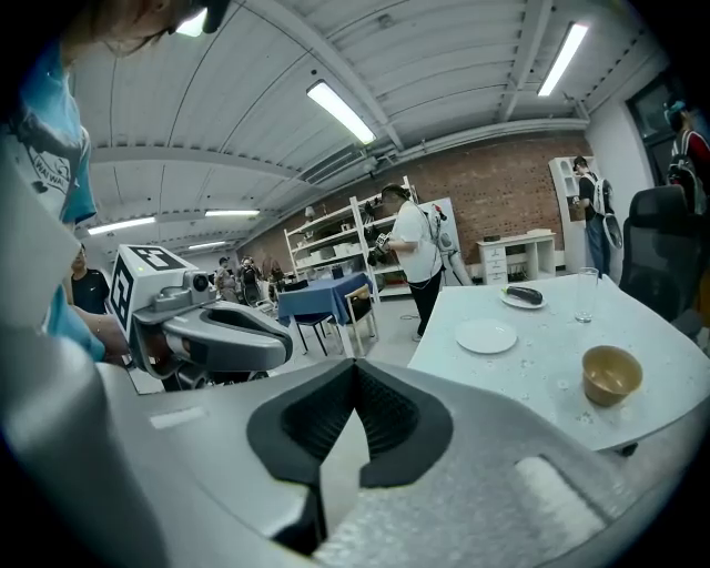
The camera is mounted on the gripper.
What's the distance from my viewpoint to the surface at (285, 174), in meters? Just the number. 2.620
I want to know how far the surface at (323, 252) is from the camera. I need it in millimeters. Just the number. 3405
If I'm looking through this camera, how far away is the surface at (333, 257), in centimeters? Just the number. 333.1
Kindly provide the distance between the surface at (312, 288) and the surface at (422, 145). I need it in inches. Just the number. 109.0
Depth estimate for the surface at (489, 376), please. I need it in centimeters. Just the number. 23.6
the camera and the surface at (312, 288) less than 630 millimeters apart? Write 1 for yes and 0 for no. 0
